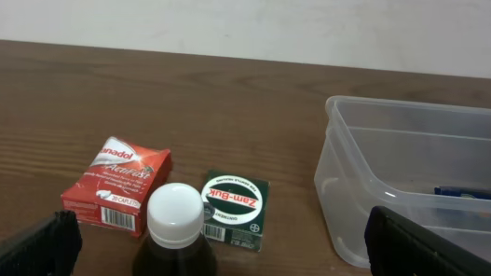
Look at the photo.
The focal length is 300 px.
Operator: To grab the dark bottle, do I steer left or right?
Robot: left
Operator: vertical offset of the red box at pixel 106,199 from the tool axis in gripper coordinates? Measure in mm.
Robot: down 101 mm
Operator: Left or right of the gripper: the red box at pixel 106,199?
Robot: left
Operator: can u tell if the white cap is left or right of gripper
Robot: left
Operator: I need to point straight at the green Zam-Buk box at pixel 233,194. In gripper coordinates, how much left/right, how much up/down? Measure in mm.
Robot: right 17 mm and down 115 mm
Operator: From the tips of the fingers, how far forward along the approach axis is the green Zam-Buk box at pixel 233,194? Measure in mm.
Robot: 149 mm
